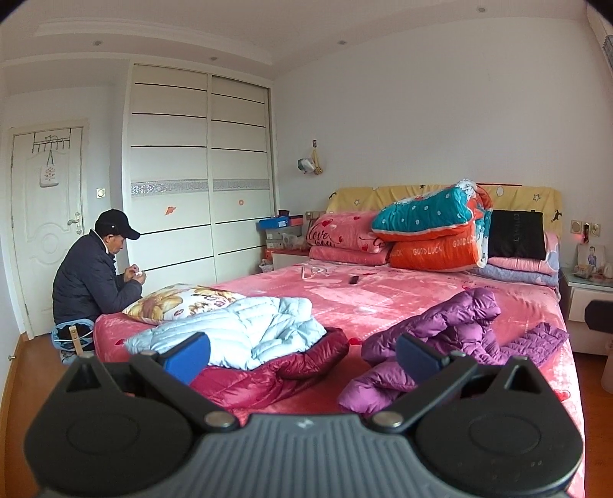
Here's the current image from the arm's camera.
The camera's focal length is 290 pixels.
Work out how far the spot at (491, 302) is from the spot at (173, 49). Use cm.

About 273.7 cm.

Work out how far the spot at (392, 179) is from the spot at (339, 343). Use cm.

About 171.8 cm.

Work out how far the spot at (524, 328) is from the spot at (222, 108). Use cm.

About 271.4 cm.

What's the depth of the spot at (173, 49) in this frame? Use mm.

About 1710 mm.

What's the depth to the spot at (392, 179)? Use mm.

About 1966 mm.

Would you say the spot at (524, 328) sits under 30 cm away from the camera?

Nope.

